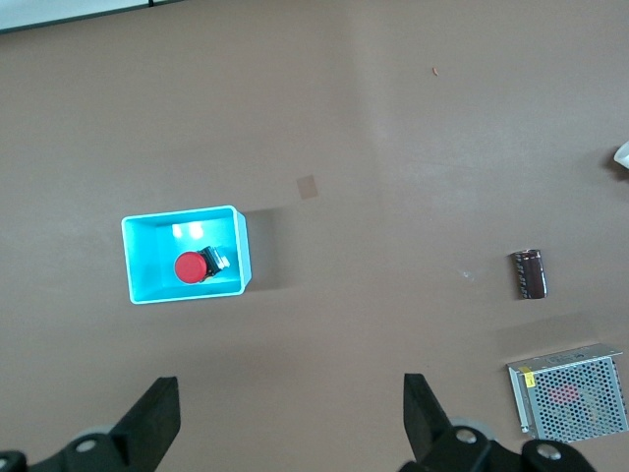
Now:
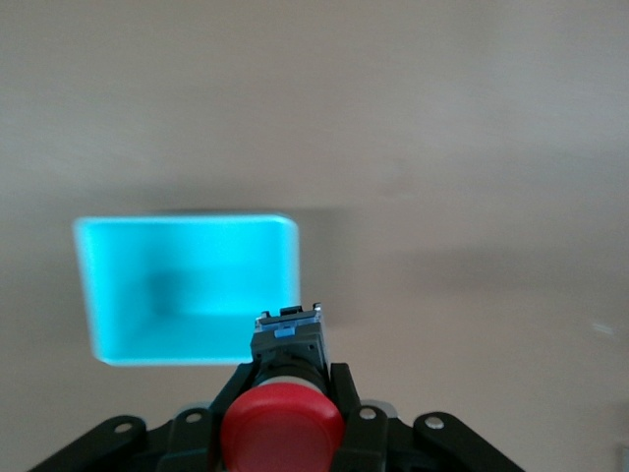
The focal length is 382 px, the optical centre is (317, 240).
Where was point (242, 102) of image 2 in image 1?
[213, 152]
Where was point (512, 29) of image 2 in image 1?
[363, 95]
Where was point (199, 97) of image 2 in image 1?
[188, 152]
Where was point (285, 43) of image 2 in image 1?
[235, 118]
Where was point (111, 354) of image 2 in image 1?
[138, 298]
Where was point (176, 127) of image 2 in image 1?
[176, 170]
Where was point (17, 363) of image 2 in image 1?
[80, 329]
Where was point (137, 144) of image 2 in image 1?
[154, 182]
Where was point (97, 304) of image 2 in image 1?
[130, 267]
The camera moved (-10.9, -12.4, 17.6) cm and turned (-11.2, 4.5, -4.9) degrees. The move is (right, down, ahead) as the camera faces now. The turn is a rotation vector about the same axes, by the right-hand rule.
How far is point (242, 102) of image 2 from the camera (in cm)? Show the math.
In image 1: (213, 152)
Lens distortion: small
With the camera's turn undone = (213, 152) rotated by (11.2, -4.5, 4.9) degrees = (183, 54)
Shift in x = 183 - 242 = -59 px
Pixels from centre = 183 - 317 = -134 px
Depth = (focal length * move right - pixels from centre * move ahead) / shift = (382 * (-10.9) - (-134) * 17.6) / (-59) = (-4163.8 - (-2358.4)) / (-59) = -1805.4 / (-59) = 30.6 cm
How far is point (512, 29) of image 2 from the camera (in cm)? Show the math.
In image 1: (363, 95)
Lens distortion: small
With the camera's turn undone = (363, 95) rotated by (11.2, -4.5, 4.9) degrees = (353, 7)
Shift in x = 353 - 512 = -159 px
Pixels from centre = 353 - 317 = 36 px
Depth = (focal length * move right - pixels from centre * move ahead) / shift = (382 * (-10.9) - 36 * 17.6) / (-159) = (-4163.8 - 633.6) / (-159) = -4797.4 / (-159) = 30.2 cm
